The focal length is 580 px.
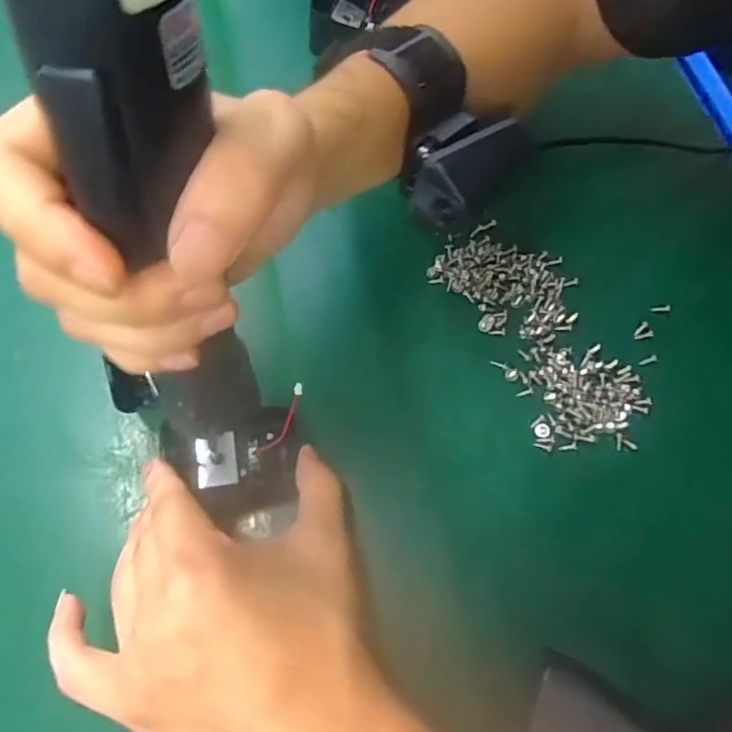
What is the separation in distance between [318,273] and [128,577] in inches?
6.95

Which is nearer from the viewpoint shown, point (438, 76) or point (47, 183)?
point (47, 183)

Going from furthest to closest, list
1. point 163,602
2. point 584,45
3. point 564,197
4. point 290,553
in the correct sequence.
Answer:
point 564,197 → point 584,45 → point 290,553 → point 163,602

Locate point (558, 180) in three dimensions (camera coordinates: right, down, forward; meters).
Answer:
(0.110, -0.110, 0.343)

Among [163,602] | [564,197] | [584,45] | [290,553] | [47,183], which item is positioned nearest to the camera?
[47,183]

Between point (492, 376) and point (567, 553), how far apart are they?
90 millimetres

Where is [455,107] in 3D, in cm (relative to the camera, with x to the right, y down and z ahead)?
(4.0, -11.8, 25.7)

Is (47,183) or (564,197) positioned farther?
(564,197)

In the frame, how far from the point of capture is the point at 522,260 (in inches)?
13.48

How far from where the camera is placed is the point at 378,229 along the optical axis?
13.07 inches

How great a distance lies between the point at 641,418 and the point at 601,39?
0.195m

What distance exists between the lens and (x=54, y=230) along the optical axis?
12.8 cm

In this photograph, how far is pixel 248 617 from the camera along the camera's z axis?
21.3cm

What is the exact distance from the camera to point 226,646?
20.9 centimetres

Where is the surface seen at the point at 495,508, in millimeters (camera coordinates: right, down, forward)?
(62, 67, 305)

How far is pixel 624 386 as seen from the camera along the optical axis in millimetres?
327

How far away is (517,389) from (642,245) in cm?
11.5

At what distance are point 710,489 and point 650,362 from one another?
0.067m

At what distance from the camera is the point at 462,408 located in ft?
1.047

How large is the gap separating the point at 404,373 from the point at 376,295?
4.7 cm

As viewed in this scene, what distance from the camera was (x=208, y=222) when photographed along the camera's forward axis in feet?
0.445

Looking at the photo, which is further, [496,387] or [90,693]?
[496,387]

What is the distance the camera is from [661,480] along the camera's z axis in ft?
1.035
